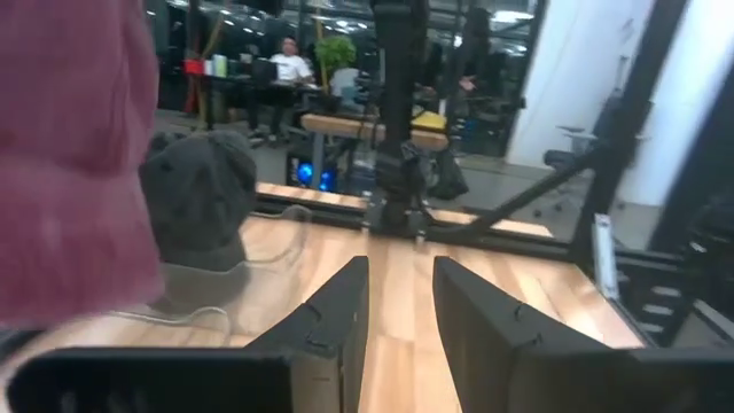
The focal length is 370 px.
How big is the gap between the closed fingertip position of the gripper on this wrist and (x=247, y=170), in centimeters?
39.5

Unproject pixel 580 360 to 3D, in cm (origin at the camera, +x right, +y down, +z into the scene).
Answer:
(2.6, 1.8, 4.5)

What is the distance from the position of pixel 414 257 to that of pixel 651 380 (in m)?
0.629

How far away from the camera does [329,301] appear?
7.5 cm

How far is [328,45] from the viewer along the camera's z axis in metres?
2.043

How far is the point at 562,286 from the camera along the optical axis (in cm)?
62.6

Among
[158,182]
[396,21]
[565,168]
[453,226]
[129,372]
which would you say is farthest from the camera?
[453,226]

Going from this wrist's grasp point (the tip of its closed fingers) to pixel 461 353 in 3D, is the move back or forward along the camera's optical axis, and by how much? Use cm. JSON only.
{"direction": "back", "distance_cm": 2.6}

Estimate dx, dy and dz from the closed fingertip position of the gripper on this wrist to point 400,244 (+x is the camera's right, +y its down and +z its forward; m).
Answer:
(0.049, 0.046, 0.588)

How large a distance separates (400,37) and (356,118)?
146.4 centimetres

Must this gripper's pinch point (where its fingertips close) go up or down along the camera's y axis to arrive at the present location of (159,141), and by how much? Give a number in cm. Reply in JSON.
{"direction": "up", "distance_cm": 9.1}

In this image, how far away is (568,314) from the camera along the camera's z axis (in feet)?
1.800

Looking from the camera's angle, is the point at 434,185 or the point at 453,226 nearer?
the point at 453,226

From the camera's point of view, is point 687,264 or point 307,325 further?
point 687,264

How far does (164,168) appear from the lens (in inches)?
14.40

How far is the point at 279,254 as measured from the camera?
61.0 centimetres

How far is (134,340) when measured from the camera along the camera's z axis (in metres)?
0.401

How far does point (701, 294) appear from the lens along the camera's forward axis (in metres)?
0.691

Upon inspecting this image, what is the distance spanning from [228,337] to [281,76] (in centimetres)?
407.1

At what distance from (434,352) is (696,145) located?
3.009m

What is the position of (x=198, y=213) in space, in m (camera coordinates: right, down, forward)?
(-0.181, 0.004, 0.393)

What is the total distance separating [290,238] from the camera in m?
0.673

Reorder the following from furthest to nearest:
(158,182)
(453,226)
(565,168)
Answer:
(453,226), (565,168), (158,182)

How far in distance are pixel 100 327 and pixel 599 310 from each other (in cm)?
67.8

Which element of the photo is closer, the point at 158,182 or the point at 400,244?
the point at 158,182

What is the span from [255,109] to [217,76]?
528 millimetres

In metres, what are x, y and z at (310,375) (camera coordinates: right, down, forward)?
(-0.007, 0.019, 0.041)
